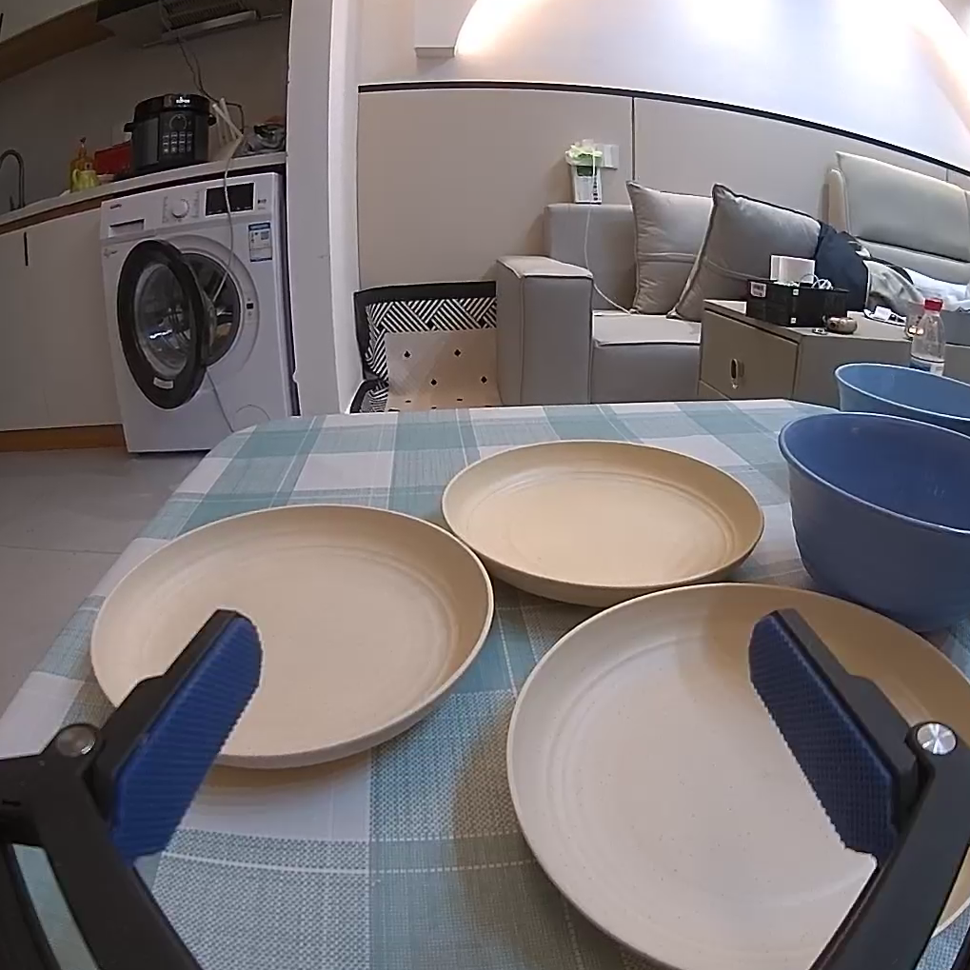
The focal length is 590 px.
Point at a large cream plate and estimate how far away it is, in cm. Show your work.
Pixel: (570, 522)
Endpoints: (447, 523), (762, 523)
Size in the image = 762 - 447 = 315 px
Real size ≈ 19.3 cm
Depth = focal length × real size / size in the image = 590 × 19.3 / 315 = 36.1 cm
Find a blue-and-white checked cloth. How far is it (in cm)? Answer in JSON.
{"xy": [369, 900], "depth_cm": 13.9}
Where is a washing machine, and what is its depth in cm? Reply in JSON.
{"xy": [185, 302], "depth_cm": 133.2}
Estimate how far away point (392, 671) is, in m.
0.248
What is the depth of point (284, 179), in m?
1.483
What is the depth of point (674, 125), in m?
1.987
